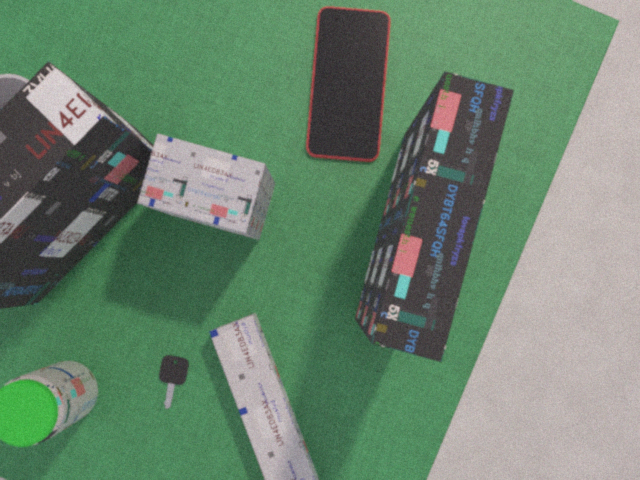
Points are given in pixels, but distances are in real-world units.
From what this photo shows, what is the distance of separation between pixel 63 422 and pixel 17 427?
4.1cm

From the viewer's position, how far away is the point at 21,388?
0.724m

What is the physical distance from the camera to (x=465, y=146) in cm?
59.2

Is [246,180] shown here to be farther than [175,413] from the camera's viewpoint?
No

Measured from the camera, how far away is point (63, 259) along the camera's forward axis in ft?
2.650

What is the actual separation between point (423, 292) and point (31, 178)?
0.913ft

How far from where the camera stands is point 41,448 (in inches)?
33.94

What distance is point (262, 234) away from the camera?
0.869 metres

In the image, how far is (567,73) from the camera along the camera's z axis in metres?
0.875

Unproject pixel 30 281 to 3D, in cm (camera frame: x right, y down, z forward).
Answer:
(-26.0, 3.7, 77.4)

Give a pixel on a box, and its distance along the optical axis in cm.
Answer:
(207, 186), 70.5 cm

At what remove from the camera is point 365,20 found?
0.868 meters

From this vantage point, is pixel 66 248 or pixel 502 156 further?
pixel 502 156

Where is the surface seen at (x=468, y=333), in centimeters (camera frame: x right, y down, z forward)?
(14.9, 9.4, 86.6)

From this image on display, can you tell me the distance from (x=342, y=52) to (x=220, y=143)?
15.4 centimetres

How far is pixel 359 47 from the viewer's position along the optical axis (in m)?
0.867

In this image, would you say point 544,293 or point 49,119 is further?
point 544,293

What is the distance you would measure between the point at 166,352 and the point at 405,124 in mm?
333
